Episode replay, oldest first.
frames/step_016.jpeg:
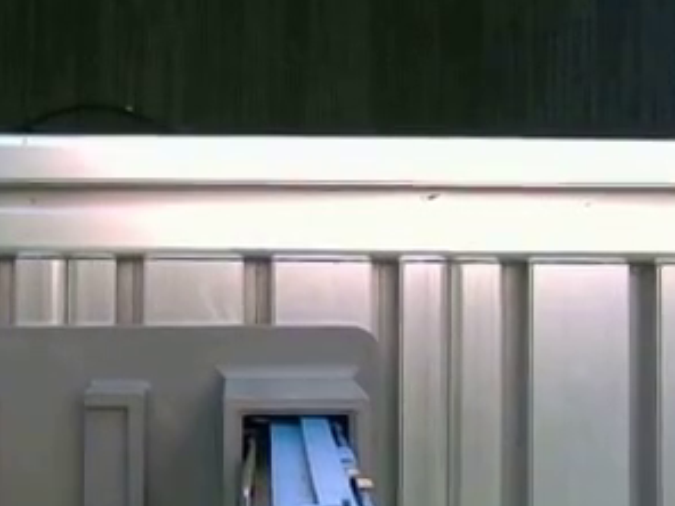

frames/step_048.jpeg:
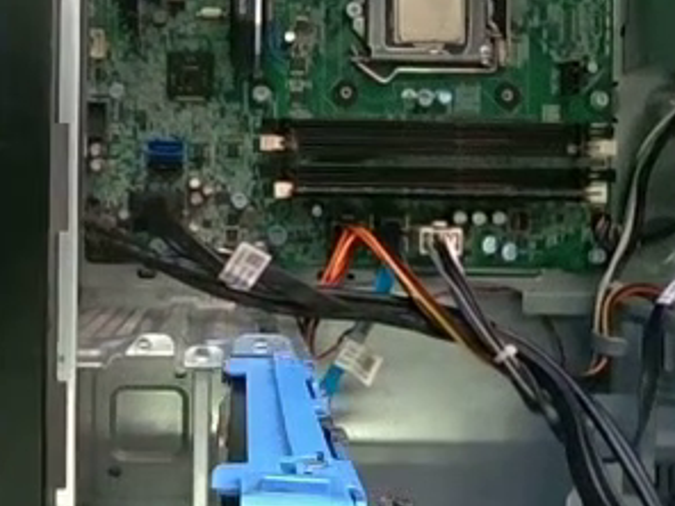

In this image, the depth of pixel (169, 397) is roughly 17 in.
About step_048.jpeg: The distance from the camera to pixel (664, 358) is 15 in.
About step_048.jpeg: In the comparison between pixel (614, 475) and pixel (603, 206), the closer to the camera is pixel (614, 475).
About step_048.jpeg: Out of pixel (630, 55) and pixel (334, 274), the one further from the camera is pixel (630, 55).
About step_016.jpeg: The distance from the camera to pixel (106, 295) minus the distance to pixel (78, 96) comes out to -32 in.
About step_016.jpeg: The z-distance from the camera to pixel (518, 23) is 45 in.
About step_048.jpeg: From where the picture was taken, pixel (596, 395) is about 16 in away.
